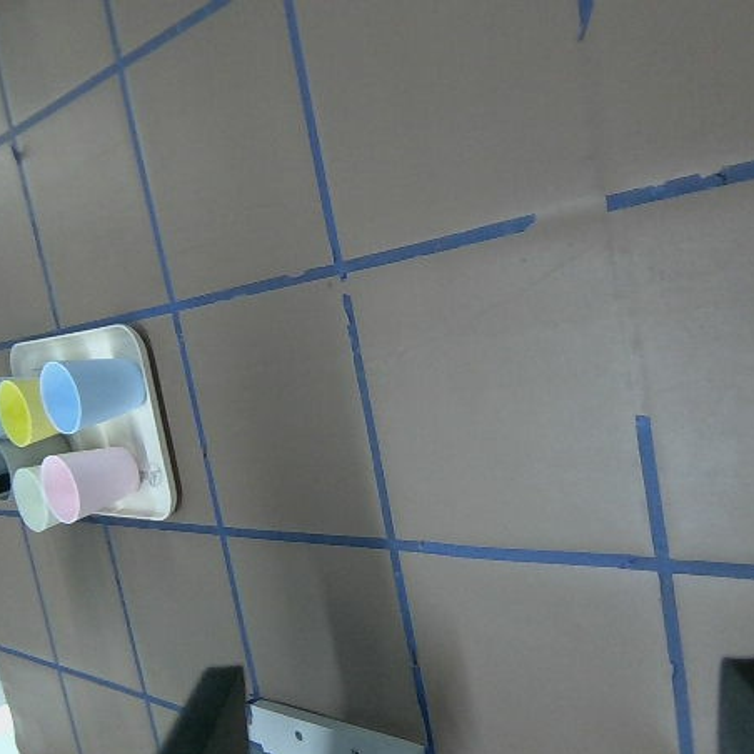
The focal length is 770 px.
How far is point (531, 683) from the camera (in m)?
0.607
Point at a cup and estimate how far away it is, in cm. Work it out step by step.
Location: (85, 482)
Edges: (85, 451), (97, 511)
Apparent size = sqrt((97 - 85)^2 + (511 - 451)^2) = 61 px
True size ≈ 6.9 cm
Depth = focal length * true size / apparent size = 770 * 6.9 / 61 = 87.1 cm
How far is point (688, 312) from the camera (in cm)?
47.0
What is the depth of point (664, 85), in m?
0.450
